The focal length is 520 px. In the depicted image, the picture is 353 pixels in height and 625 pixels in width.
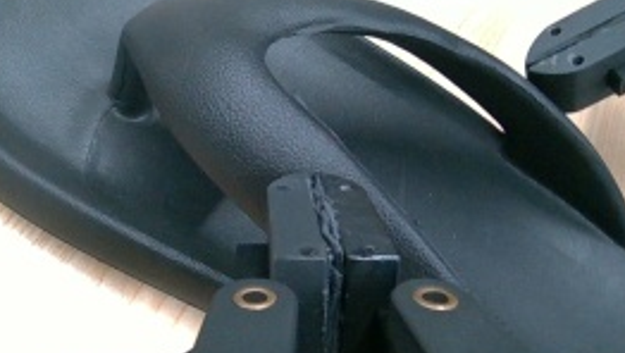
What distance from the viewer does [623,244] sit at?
0.607 feet

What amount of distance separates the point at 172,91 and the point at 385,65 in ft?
0.287

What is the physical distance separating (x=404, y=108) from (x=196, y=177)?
7.1cm

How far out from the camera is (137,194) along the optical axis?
132 mm

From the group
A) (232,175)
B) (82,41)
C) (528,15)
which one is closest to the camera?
(232,175)

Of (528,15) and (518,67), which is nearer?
(518,67)

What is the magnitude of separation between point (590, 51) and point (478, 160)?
43 mm

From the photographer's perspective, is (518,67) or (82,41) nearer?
(82,41)

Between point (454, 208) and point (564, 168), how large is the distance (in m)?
0.038

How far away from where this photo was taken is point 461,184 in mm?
170

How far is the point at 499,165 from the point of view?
177 millimetres

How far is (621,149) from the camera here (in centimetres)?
25.2

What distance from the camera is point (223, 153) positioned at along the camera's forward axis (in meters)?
0.101

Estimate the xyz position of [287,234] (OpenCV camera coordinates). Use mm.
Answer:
(-4, 9, 81)

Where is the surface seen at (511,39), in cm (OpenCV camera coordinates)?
(9.2, -6.4, 25.7)

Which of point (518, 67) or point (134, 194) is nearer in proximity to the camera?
point (134, 194)

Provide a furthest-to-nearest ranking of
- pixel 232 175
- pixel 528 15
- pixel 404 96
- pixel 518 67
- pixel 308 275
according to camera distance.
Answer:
pixel 528 15 → pixel 518 67 → pixel 404 96 → pixel 232 175 → pixel 308 275

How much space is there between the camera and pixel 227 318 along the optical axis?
0.215 feet

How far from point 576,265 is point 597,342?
25 millimetres

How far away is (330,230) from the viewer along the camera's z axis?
0.086 metres

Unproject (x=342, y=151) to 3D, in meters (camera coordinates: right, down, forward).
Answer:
(0.006, -0.005, 0.106)

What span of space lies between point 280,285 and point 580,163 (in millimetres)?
132

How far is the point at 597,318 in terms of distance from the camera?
6.88 inches
